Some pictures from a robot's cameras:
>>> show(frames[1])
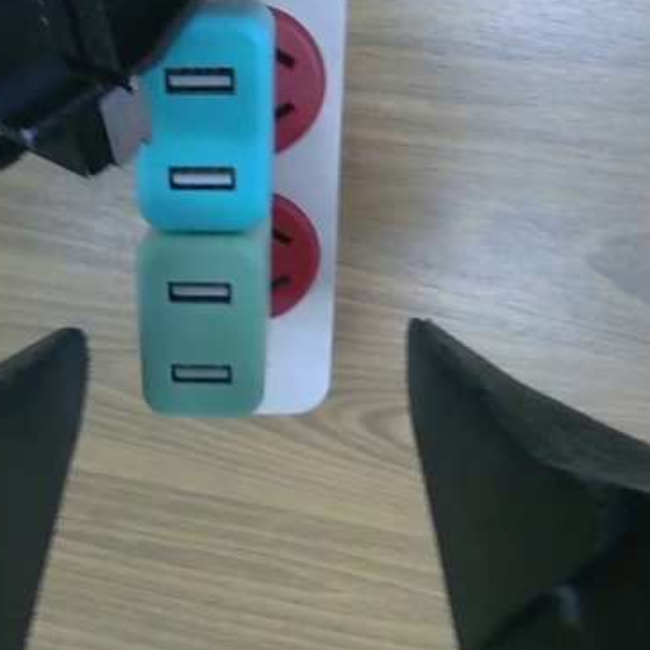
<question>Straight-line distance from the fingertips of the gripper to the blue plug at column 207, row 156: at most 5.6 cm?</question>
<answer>Yes.</answer>
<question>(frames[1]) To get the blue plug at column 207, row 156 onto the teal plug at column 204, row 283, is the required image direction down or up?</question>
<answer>Down.</answer>
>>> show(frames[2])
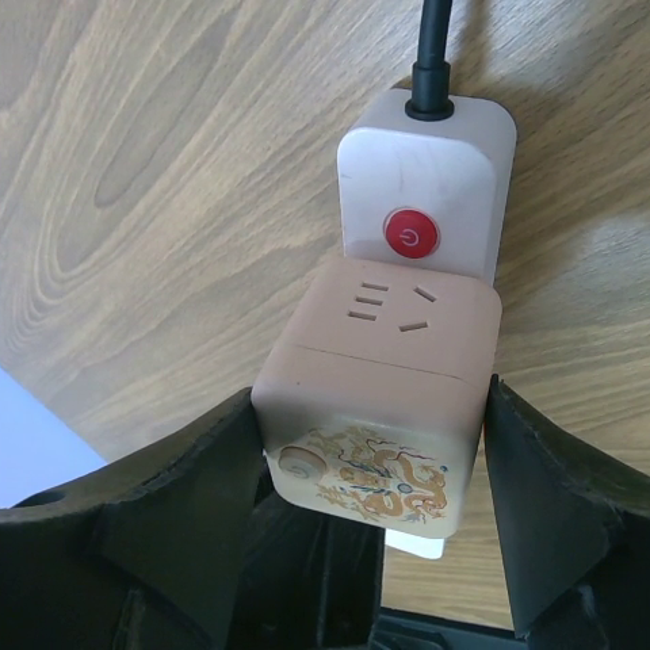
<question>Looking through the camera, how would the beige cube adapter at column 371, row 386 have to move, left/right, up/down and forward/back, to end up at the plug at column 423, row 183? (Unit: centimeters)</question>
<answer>1.3 cm right / 5.3 cm up / 1.8 cm forward.</answer>
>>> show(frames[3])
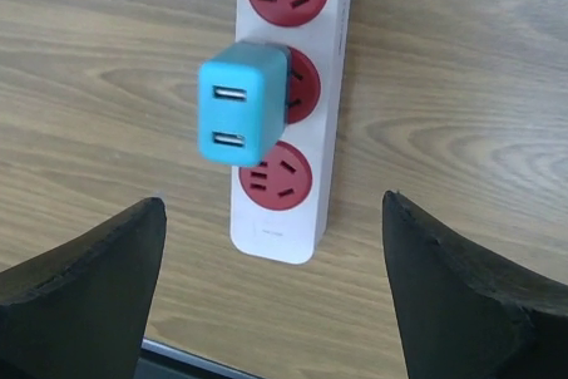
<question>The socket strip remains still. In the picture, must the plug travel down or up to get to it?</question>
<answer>Down.</answer>
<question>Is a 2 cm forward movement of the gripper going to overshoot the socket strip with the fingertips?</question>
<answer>No.</answer>
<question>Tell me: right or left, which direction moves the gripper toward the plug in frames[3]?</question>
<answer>Left.</answer>
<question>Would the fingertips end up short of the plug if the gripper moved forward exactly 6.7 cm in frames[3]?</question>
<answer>No.</answer>
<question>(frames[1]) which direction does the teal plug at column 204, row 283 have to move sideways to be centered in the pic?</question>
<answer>Right.</answer>
